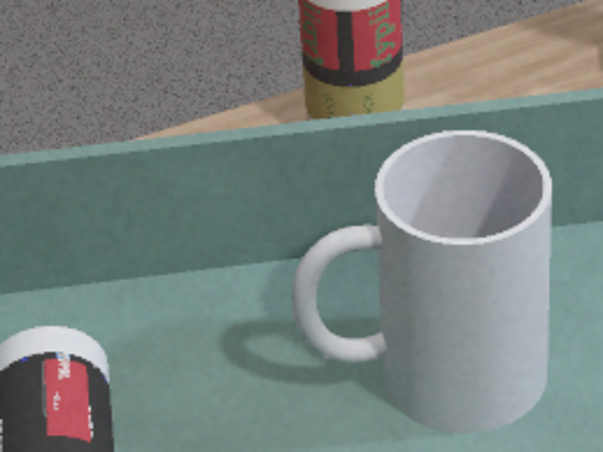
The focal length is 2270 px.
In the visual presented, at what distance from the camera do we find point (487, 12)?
2666 millimetres

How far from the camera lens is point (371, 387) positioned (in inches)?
38.04

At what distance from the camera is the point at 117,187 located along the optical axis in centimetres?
99.1

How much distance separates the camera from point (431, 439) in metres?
0.942

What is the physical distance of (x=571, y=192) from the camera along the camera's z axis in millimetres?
1024

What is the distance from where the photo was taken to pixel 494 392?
0.930 metres

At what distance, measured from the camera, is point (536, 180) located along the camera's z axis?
0.913 m
